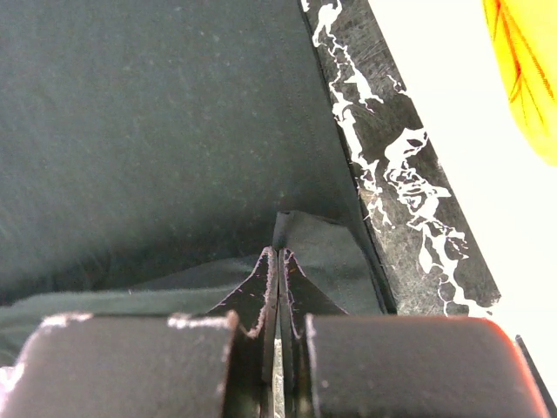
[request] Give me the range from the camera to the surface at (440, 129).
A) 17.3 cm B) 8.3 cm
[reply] A) 17.3 cm
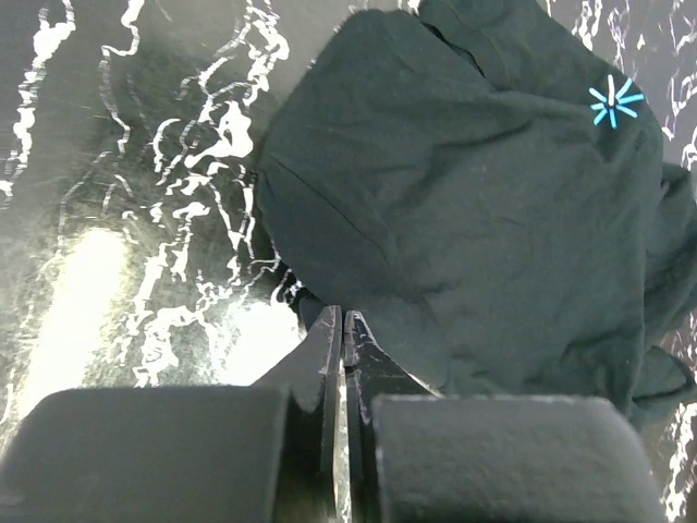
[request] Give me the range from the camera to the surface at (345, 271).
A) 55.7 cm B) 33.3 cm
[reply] B) 33.3 cm
